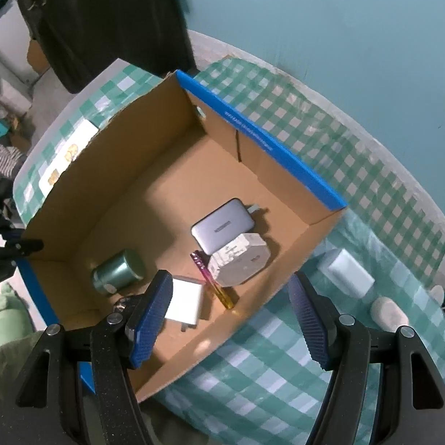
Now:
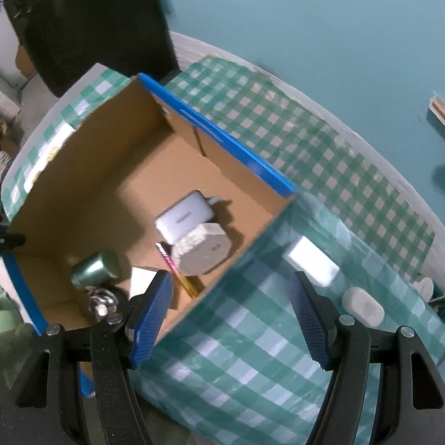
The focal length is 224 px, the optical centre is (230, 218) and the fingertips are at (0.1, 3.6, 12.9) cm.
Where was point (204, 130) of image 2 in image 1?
[249, 135]
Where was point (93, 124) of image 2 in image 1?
[121, 122]
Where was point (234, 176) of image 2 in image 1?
[273, 184]
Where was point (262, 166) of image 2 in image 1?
[314, 178]
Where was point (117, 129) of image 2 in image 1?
[147, 129]
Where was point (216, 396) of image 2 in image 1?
[242, 405]
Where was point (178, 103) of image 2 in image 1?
[221, 104]
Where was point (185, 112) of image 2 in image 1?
[229, 115]
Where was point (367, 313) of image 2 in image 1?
[393, 322]
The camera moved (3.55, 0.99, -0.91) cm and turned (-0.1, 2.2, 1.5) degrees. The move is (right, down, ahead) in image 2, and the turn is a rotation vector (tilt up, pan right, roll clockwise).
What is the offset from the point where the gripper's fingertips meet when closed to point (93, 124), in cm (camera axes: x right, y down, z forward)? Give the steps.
Same point in image 1: (121, 122)
Lens distortion: too large to triangulate
Depth ~ 21.3 cm
Right of the camera ~ -16.3 cm
Down from the camera ~ -11.2 cm
Offset = (right, down, depth) - fingertips = (-16.3, -11.2, 21.3) - (0.1, 3.6, 12.9) = (-16.4, -14.8, 8.4) cm
Between the fingers? no
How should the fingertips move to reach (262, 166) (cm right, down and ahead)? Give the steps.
Same point in image 1: (314, 178)
Lens distortion: too large to triangulate
Depth ~ 18.5 cm
Right of the camera = (x - centre x) * depth / focal length = (262 - 230) * 18.5 / 224 = 2.6 cm
Down from the camera = (y - centre y) * depth / focal length = (166 - 218) * 18.5 / 224 = -4.3 cm
Offset = (right, down, depth) - fingertips = (2.6, -4.3, 18.5) - (0.1, 3.6, 12.9) = (2.5, -7.9, 5.6) cm
Between the fingers? no
